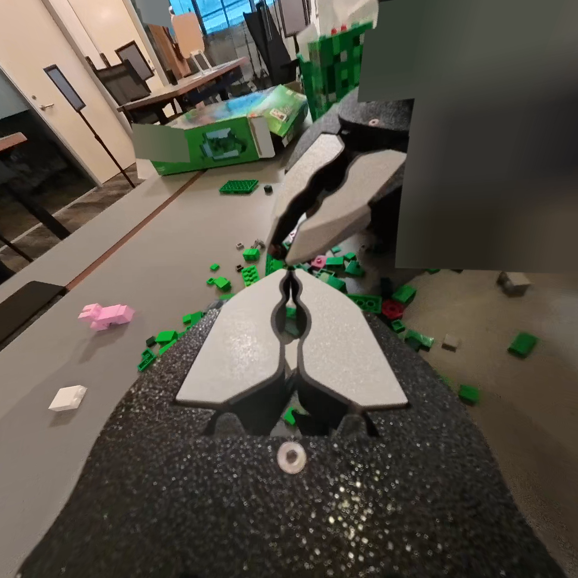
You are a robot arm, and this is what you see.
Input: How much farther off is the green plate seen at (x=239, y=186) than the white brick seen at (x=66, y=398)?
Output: About 0.207 meters.
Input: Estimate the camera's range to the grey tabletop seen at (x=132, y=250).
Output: About 0.358 meters.
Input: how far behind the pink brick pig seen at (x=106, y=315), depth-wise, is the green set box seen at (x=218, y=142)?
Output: About 0.226 meters.
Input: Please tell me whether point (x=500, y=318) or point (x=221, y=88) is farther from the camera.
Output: Point (x=221, y=88).
